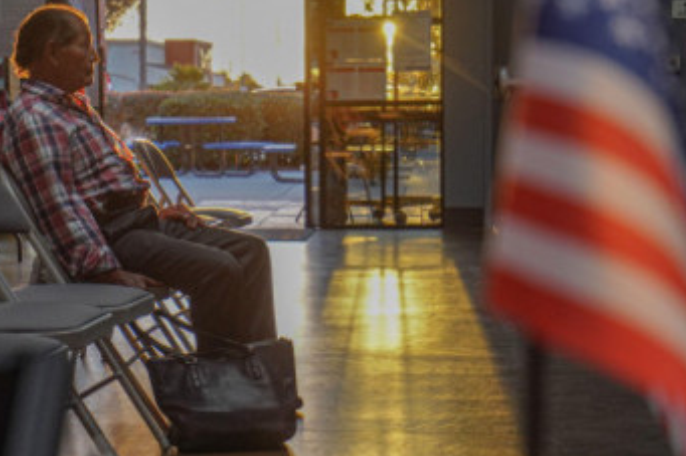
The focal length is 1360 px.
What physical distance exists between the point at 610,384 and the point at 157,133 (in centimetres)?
1247

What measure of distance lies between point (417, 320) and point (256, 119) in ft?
35.9

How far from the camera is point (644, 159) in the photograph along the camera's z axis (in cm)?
64

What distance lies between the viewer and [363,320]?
6.45 m

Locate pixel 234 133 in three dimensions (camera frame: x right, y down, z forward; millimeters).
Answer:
(-1378, -1199, 17164)

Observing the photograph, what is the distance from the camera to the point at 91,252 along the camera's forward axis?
411cm

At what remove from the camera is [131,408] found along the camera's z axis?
467cm

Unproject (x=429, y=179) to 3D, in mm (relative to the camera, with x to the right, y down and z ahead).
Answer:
(703, -394, 11086)

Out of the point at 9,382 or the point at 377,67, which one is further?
the point at 377,67

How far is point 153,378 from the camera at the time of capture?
13.0ft

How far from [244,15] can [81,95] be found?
8509 mm

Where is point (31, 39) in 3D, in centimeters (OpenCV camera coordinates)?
(-100, -61, 431)

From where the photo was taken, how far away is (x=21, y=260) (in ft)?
27.7

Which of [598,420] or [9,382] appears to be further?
[598,420]

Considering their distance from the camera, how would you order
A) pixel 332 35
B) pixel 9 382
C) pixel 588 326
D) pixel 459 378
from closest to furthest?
pixel 588 326 → pixel 9 382 → pixel 459 378 → pixel 332 35

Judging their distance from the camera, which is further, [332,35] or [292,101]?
[292,101]

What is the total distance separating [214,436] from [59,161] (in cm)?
98

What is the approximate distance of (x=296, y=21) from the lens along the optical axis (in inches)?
452

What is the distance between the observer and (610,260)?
0.63 m

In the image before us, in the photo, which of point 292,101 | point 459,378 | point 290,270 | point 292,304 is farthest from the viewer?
point 292,101

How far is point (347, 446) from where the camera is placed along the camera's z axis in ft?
13.6

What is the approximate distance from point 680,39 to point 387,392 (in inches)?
269

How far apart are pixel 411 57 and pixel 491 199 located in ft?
4.35
